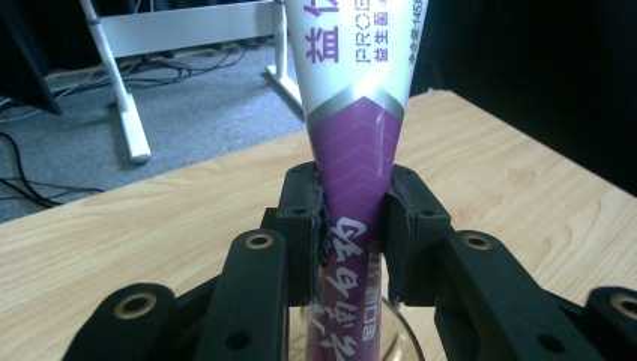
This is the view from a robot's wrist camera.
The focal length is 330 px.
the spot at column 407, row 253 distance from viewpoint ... 7.6 centimetres
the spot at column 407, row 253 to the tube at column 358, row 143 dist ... 2.9 centimetres
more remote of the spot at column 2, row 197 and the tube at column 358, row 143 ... the spot at column 2, row 197
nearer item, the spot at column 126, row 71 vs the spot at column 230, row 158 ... the spot at column 230, row 158
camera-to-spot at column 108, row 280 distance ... 24.0 centimetres
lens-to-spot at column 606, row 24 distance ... 85.3 centimetres
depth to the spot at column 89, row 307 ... 22.5 centimetres
